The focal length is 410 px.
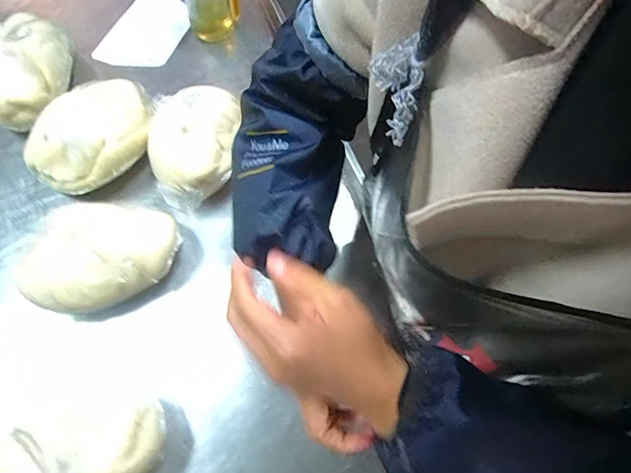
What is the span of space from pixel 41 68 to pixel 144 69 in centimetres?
14.9

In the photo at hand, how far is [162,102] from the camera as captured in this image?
0.548 m

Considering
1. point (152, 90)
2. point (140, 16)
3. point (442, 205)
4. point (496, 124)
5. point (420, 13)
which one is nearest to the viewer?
point (442, 205)

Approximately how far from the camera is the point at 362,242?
611 mm

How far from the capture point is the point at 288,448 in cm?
49.7

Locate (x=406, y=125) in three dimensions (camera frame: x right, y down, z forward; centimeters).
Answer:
(5.8, -7.1, 26.5)

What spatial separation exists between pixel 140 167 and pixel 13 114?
191 millimetres

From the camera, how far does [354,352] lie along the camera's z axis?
24.8cm

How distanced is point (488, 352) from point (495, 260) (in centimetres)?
8.0

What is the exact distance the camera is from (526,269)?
253 mm

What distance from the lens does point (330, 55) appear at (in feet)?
1.004

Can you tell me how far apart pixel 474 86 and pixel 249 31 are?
2.082 feet

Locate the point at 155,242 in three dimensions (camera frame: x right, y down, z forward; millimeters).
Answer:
(-203, 8, 518)

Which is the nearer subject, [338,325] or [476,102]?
[476,102]

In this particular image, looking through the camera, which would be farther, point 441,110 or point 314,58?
point 314,58

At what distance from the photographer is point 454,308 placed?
311 mm

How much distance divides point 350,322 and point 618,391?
15.3 centimetres

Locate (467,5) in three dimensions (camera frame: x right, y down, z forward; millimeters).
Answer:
(75, -114, 205)

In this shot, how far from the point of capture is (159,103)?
21.70 inches

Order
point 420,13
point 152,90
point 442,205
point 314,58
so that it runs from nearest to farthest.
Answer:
point 442,205 → point 420,13 → point 314,58 → point 152,90

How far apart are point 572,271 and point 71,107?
0.608 meters

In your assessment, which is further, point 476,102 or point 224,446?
point 224,446

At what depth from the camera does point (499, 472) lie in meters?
0.233
